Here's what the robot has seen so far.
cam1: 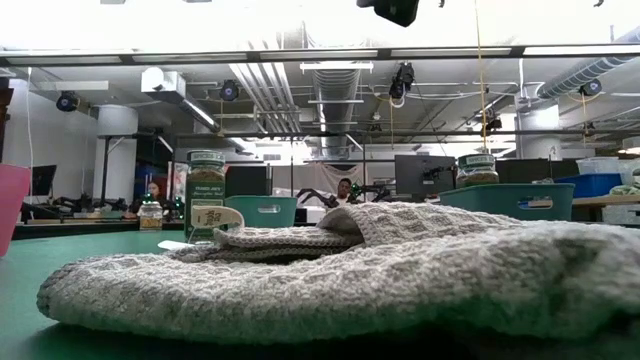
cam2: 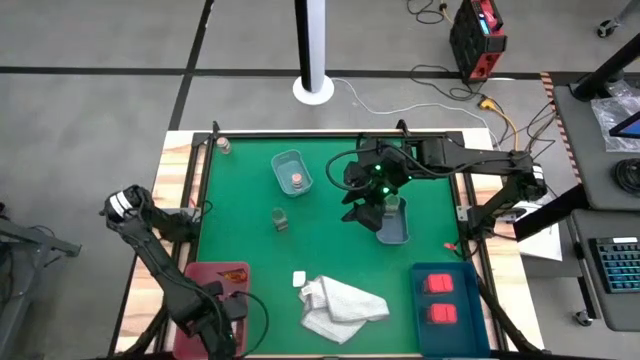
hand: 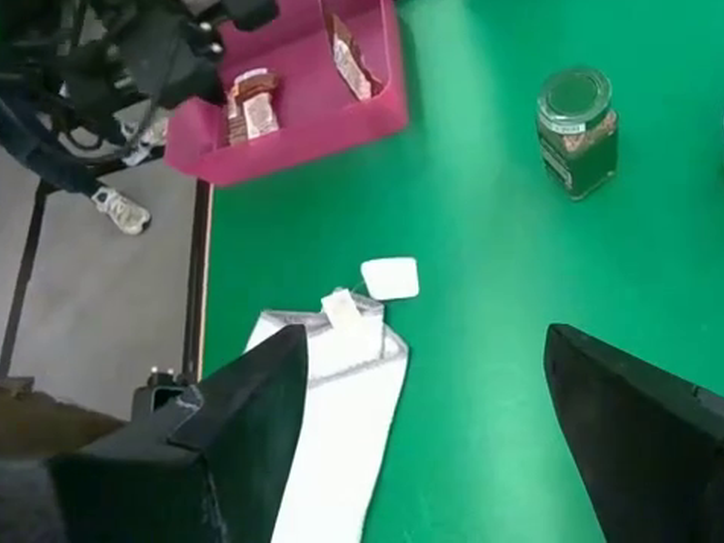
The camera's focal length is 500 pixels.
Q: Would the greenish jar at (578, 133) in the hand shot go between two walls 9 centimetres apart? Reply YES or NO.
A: YES
